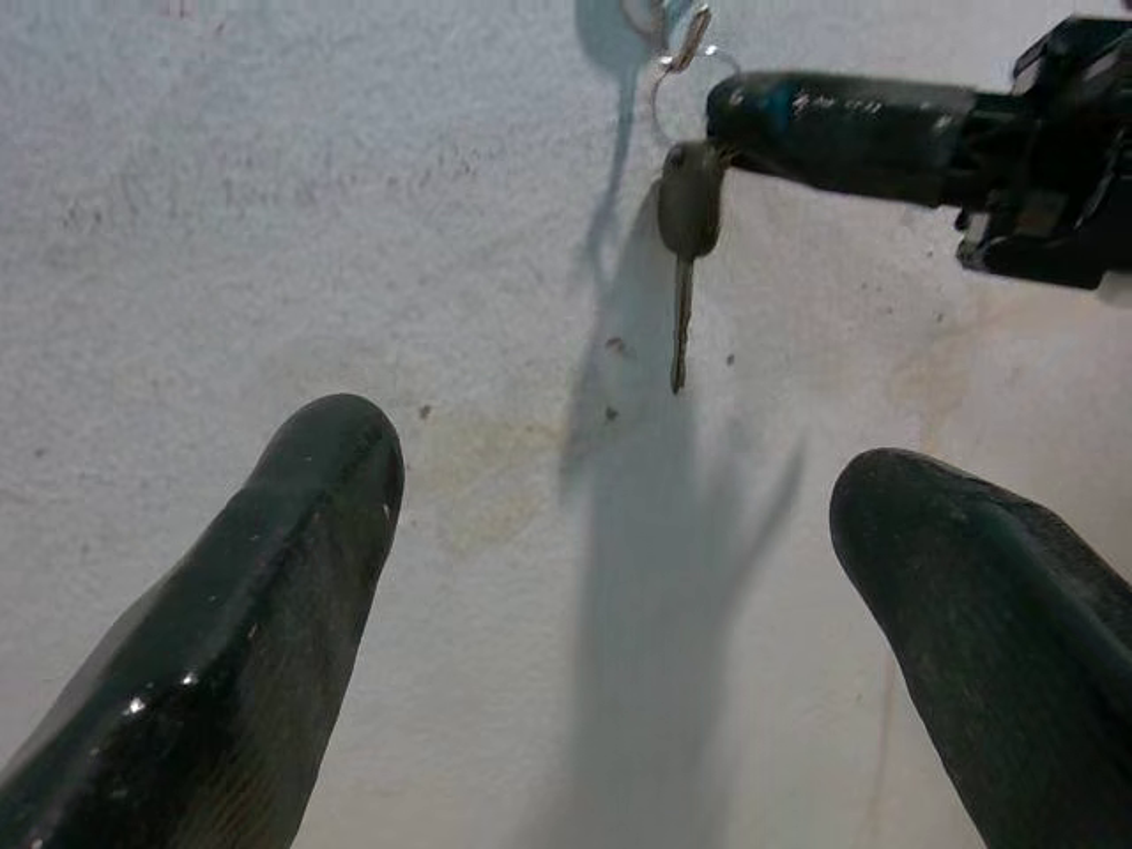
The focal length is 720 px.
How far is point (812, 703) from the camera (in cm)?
38.7
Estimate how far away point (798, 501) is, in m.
0.319
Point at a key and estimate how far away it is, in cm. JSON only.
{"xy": [685, 230], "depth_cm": 22.6}
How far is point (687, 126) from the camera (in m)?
0.238
